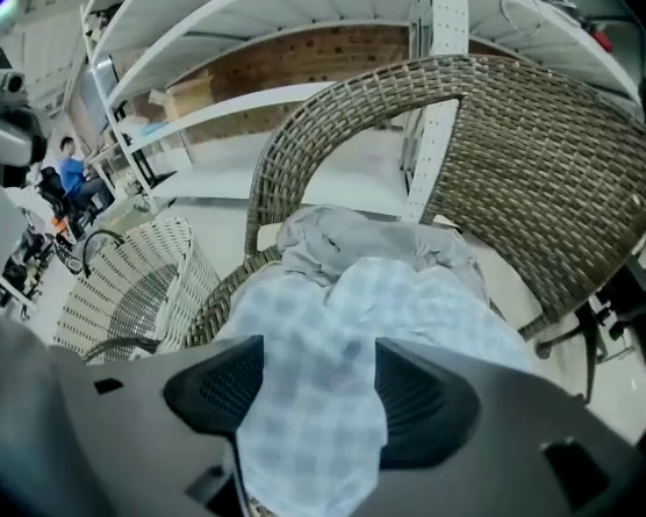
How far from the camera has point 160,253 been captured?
14.14 inches

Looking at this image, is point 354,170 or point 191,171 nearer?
point 354,170

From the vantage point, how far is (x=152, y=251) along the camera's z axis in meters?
0.344

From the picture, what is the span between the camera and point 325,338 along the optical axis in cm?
15.1

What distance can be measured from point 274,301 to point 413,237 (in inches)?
6.62

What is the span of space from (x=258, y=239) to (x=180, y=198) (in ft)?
5.392

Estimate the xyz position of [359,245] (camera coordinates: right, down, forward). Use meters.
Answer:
(0.044, -0.015, 0.206)

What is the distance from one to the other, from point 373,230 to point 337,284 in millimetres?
104

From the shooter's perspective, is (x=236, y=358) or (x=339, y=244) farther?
(x=339, y=244)

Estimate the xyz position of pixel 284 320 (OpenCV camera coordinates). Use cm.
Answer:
(-3.5, 5.6, 15.3)

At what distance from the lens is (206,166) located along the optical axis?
47.71 inches

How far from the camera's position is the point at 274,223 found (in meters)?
0.243

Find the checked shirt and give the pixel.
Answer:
(331,345)

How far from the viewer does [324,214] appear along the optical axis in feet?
0.828

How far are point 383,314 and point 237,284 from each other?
173 millimetres

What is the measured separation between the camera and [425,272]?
0.180 m

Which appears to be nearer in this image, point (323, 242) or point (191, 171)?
point (323, 242)

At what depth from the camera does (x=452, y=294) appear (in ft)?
0.567
